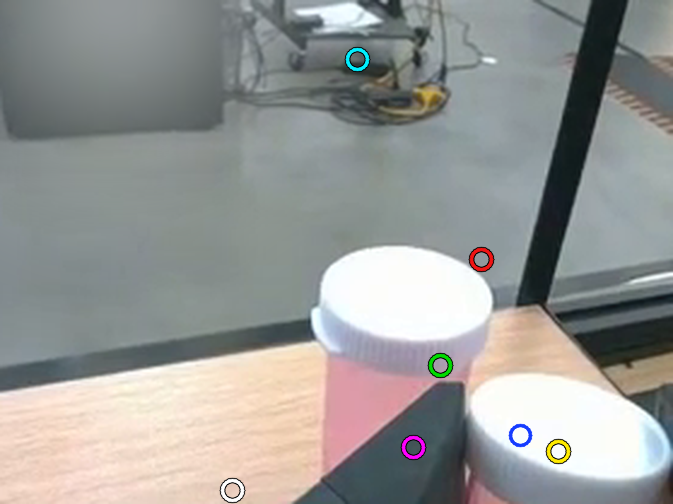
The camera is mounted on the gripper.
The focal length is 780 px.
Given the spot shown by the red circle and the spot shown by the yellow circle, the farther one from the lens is the spot shown by the red circle.
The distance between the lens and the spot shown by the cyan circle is 306.0 centimetres.
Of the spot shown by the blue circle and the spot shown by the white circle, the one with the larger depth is the spot shown by the white circle.
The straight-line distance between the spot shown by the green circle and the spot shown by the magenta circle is 3.1 centimetres.
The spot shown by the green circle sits 11.3 centimetres from the camera.
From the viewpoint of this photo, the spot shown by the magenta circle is 8.3 centimetres away.
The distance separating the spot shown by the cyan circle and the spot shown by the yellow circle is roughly 307.0 centimetres.
